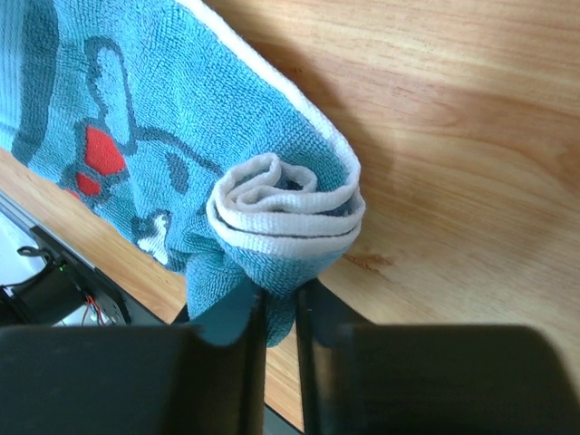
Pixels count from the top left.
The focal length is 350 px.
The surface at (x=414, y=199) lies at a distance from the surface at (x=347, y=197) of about 0.02 meters.
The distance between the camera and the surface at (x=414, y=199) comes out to 0.11 meters.
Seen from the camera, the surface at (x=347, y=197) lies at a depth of 0.10 meters.
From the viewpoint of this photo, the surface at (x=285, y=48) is 0.11 meters away.
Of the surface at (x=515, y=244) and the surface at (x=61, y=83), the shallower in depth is the surface at (x=515, y=244).
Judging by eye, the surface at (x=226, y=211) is 0.10 meters from the camera.
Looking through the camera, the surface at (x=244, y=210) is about 0.10 meters away.
